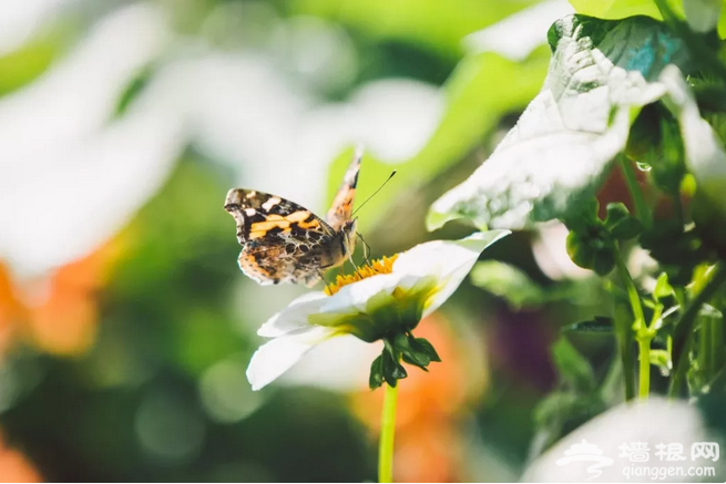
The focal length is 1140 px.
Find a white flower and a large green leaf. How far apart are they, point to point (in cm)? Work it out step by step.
White flower: pixel (369, 304), depth ≈ 27.3 cm
Large green leaf: pixel (569, 124), depth ≈ 22.6 cm
Offset in the image plane ≈ 5.5 cm
Depth offset = 27.3 − 22.6 = 4.7 cm
Distance = √(offset in the image plane² + depth offset²) = √(5.5² + 4.7²) = 7.2 cm
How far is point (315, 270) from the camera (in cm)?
32.9
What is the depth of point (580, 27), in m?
0.24
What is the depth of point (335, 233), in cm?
32.9
